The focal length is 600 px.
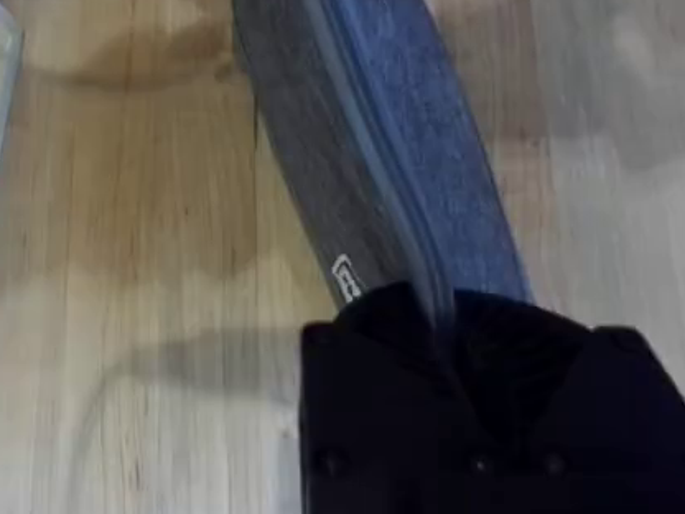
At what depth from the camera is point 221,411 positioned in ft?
0.86

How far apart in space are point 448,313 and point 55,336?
0.19 meters

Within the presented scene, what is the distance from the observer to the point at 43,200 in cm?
28.6

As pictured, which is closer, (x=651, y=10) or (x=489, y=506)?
(x=489, y=506)

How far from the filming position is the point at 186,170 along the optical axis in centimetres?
28.9

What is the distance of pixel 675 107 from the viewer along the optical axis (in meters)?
0.29

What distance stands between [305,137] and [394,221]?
5.1 centimetres

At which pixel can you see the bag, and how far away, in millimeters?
(379, 145), 187 millimeters

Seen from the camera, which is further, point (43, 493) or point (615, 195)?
point (615, 195)

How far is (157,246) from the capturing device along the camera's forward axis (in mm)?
280

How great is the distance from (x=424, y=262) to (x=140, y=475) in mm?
165

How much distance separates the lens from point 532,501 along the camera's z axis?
11.2 centimetres

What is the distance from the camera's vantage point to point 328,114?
19.7 centimetres

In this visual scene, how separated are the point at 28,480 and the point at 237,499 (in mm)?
96

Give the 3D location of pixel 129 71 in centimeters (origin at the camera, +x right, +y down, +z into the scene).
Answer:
(-11.0, -9.5, 30.1)

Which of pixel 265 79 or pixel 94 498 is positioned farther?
pixel 94 498

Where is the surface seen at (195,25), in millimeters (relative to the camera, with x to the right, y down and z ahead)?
(-76, -120, 307)

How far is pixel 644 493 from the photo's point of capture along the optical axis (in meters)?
0.11
